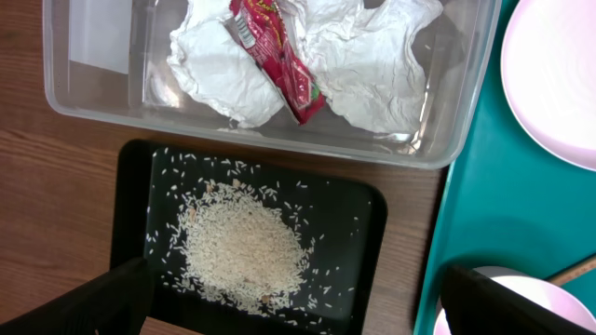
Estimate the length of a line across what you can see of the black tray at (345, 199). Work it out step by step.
Actual size ≈ 27.7 cm
Edges: (113, 225), (373, 275)
Apparent size = √((373 − 113)² + (275 − 225)²) = 265 px
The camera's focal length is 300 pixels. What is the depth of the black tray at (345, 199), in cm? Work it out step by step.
Distance = focal length × actual size ÷ apparent size = 300 × 27.7 ÷ 265 = 31.4 cm
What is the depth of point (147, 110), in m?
0.34
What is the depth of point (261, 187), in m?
0.32
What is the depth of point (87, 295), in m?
0.07
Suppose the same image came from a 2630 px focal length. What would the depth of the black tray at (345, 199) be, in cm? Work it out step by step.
Distance = focal length × actual size ÷ apparent size = 2630 × 27.7 ÷ 265 = 274.9 cm
